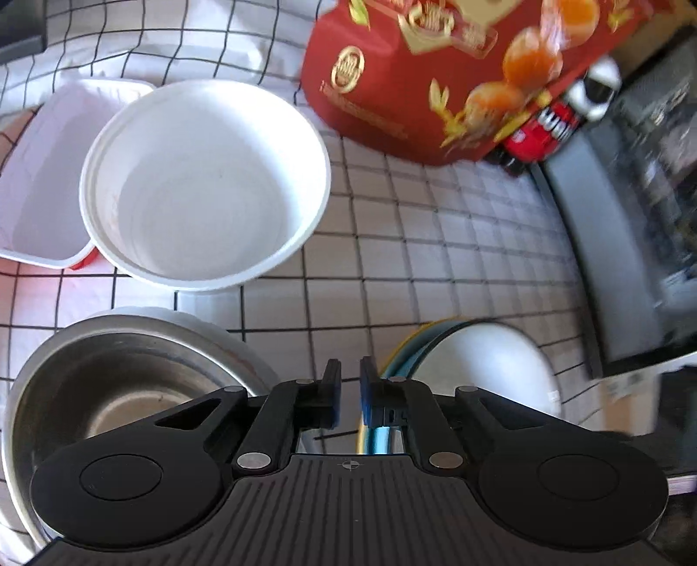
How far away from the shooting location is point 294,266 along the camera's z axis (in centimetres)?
24.3

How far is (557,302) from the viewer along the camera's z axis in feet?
1.229

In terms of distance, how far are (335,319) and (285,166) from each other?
116 mm

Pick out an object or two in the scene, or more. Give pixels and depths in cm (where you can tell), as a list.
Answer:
- red-labelled dark bottle (540, 129): 32.1 cm
- steel bowl (117, 383): 14.7 cm
- grey appliance (631, 217)
- red gift box (453, 69): 22.3 cm
- white rectangular container (48, 174)
- black grid (435, 244): 31.1 cm

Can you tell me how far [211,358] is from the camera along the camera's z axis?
14.2 centimetres

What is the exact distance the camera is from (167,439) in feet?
0.199

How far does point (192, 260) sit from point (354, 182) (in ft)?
0.535

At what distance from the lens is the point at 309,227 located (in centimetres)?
17.0

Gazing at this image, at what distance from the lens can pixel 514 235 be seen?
37.7 cm

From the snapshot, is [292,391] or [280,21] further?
[280,21]

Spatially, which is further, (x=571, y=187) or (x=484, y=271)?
(x=571, y=187)

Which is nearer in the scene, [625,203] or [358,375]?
[358,375]

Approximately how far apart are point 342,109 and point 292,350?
0.224 meters

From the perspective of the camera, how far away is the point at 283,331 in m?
0.224

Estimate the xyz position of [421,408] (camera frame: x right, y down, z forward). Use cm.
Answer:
(1.9, 3.3, 8.4)

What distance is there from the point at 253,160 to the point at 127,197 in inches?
3.89

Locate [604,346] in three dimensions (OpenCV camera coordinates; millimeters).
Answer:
(340, 80, 338)

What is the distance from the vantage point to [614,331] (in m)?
0.327
